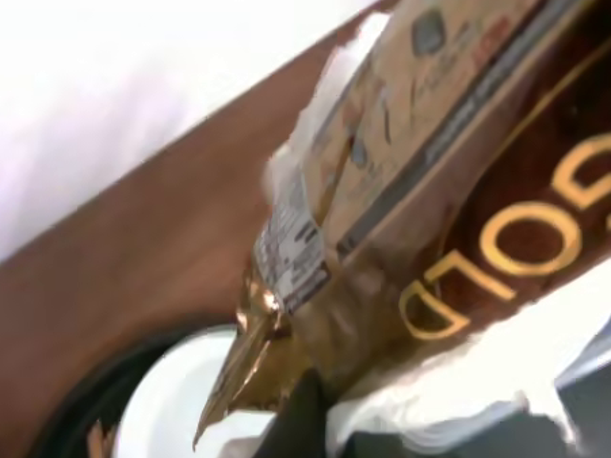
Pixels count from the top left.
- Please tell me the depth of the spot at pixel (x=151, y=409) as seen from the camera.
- 34.7 cm
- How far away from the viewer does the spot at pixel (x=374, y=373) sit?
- 7.7 cm
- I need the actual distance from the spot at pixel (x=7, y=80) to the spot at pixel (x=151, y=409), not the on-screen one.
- 25.6 cm
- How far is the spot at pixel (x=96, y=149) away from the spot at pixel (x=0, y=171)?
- 7.3 cm
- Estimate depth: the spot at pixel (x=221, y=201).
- 39.2 cm
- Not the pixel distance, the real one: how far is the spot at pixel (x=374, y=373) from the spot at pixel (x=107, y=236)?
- 39.2 cm
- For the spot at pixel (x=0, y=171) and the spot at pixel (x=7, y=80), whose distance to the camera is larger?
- the spot at pixel (x=0, y=171)
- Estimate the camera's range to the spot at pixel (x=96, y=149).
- 39.6 cm
